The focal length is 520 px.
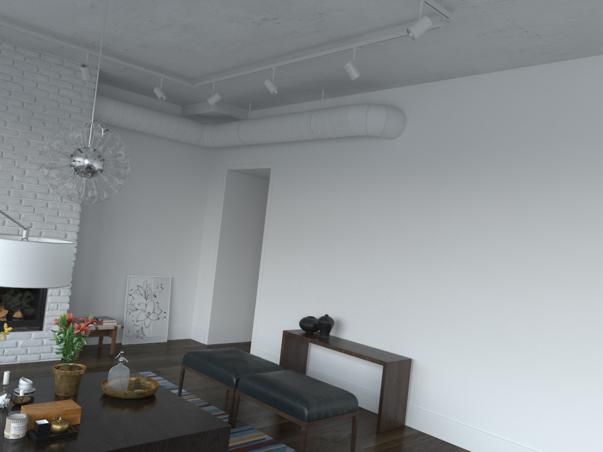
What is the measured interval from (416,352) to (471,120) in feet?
7.10

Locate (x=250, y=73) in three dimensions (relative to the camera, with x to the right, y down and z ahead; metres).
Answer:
(-0.49, -1.48, 5.06)

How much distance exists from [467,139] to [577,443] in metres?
2.55

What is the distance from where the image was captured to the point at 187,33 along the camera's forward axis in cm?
442

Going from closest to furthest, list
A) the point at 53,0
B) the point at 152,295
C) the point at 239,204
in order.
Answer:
the point at 53,0 < the point at 152,295 < the point at 239,204

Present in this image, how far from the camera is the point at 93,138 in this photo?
3435 millimetres

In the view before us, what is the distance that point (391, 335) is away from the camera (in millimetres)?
5034

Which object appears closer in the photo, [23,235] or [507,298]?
[23,235]

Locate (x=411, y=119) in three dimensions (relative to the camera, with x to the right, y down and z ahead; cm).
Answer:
(107, -104, 510)

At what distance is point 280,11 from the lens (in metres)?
3.78

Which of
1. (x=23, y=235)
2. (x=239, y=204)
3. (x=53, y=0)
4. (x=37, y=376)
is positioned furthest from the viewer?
(x=239, y=204)

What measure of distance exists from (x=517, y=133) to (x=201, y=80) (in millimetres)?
3355

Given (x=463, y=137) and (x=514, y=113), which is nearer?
(x=514, y=113)

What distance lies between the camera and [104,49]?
5.10 meters

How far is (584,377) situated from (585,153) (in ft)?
5.43

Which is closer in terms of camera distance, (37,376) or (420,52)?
(420,52)

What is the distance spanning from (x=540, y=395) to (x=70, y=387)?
3.40 metres

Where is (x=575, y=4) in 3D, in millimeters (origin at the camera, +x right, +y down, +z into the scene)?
(1684, -1365, 3215)

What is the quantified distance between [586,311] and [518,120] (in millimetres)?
1609

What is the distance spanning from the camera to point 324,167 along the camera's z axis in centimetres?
590

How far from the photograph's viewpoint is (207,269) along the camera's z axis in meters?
7.36

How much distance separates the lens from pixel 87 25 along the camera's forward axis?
14.7 ft

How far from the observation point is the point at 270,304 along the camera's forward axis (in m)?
6.33
